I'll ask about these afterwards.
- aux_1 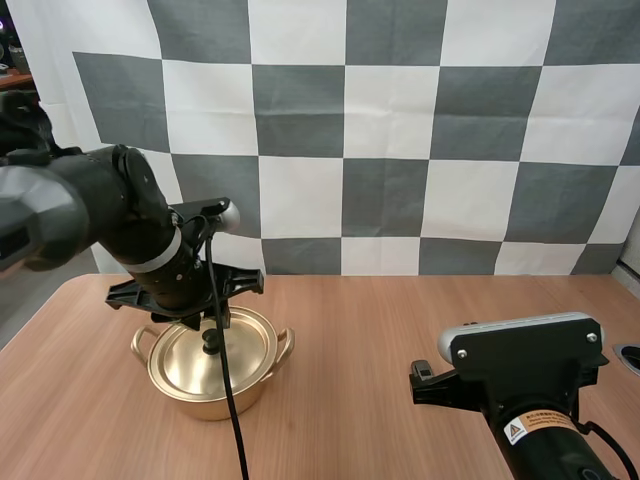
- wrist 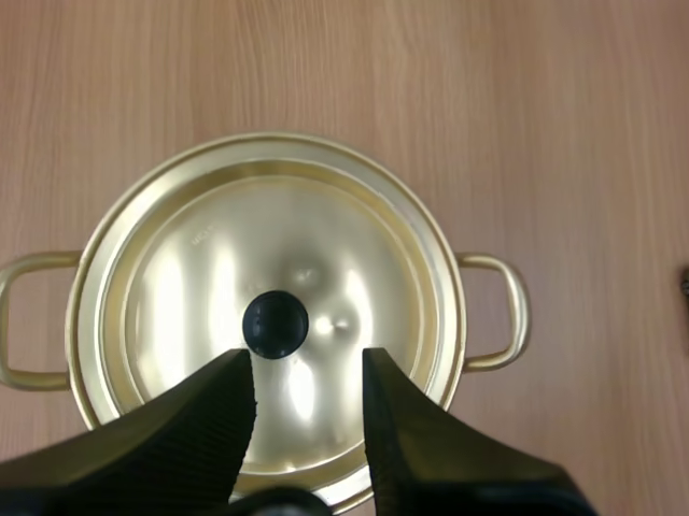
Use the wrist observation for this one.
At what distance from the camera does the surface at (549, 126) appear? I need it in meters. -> 0.297 metres.
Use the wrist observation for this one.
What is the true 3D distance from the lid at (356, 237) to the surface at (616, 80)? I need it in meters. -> 0.259 metres.
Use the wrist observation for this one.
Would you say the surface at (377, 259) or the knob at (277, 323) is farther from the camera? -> The surface at (377, 259).
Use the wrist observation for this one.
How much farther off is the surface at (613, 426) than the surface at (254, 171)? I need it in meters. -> 0.085 metres.
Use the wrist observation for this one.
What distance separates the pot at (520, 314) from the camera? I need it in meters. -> 0.180 metres.
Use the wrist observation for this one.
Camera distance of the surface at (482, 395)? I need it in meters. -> 0.266 metres.
